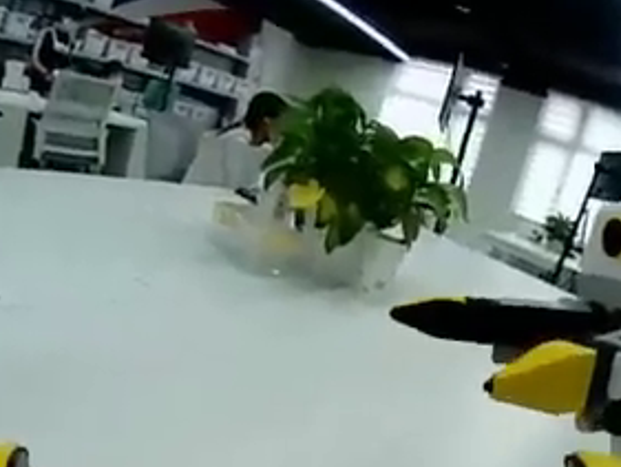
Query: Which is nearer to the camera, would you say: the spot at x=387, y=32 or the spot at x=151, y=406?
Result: the spot at x=151, y=406
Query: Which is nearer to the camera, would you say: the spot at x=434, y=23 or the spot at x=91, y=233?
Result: the spot at x=91, y=233
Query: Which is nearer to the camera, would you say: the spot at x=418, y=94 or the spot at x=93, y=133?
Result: the spot at x=93, y=133
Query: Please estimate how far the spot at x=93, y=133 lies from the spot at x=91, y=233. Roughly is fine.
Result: about 2.4 metres
